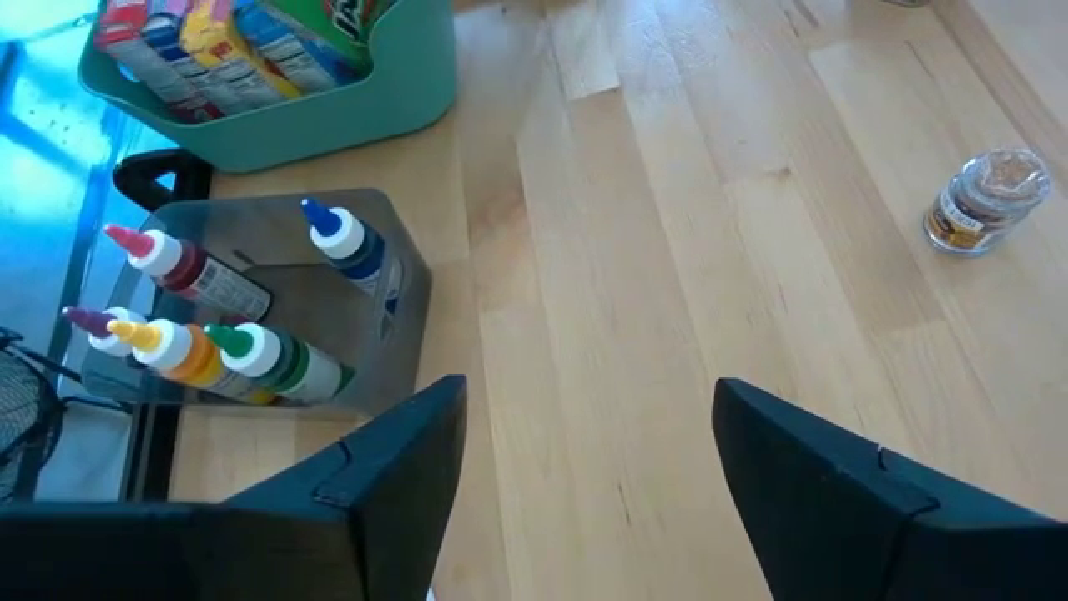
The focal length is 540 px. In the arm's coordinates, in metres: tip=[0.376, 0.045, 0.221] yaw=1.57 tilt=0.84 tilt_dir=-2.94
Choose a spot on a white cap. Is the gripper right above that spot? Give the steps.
White cap: at (161, 259)
Going straight down, the gripper lands at: (646, 515)
Gap right in the picture ≈ -0.286 m
Gap up in the picture ≈ 0.148 m
Picture right, in the arm's axes = (cos(yaw), sin(yaw)) = (cos(1.57), sin(1.57)) = (0.001, 1.000)
Picture up, in the arm's axes = (-sin(yaw), cos(yaw)) = (-1.000, 0.001)
Move = gap right × picture right + gap up × picture up = -0.286 × (0.001, 1.000) + 0.148 × (-1.000, 0.001) = (-0.148, -0.286) m
New position = tip + move = (0.376, 0.045) + (-0.148, -0.286) = (0.228, -0.241) m
Distance to move = √((-0.148)² + (-0.286)²) = 0.322 m
Lined up (within 0.02 m)? 0.322 ≥ 0.02, so no
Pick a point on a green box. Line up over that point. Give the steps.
Green box: at (387, 106)
Going straight down, the gripper lands at: (646, 515)
Gap right in the picture ≈ -0.173 m
Gap up in the picture ≈ 0.305 m
Picture right, in the arm's axes = (cos(yaw), sin(yaw)) = (cos(1.57), sin(1.57)) = (0.001, 1.000)
Picture up, in the arm's axes = (-sin(yaw), cos(yaw)) = (-1.000, 0.001)
Move = gap right × picture right + gap up × picture up = -0.173 × (0.001, 1.000) + 0.305 × (-1.000, 0.001) = (-0.305, -0.173) m
New position = tip + move = (0.376, 0.045) + (-0.305, -0.173) = (0.071, -0.128) m
Distance to move = √((-0.305)² + (-0.173)²) = 0.351 m
Already lined up (within 0.02 m)? 0.351 ≥ 0.02, so no
